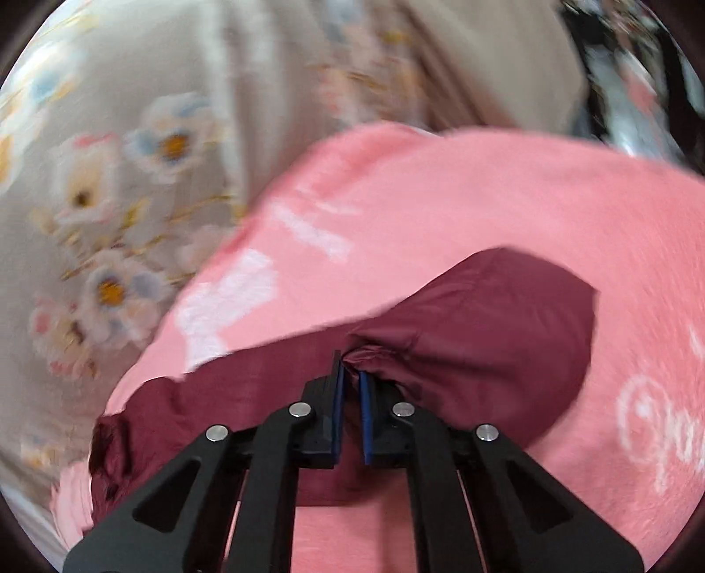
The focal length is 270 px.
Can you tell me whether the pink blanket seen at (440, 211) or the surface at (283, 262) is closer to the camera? pink blanket seen at (440, 211)
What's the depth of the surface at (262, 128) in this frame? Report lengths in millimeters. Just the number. 445
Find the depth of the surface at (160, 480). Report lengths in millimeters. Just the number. 42
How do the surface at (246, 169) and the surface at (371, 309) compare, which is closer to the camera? surface at (371, 309)
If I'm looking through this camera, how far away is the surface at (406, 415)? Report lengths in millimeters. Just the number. 73
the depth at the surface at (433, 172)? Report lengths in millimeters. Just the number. 288
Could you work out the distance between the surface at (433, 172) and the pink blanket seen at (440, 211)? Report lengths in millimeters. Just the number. 81
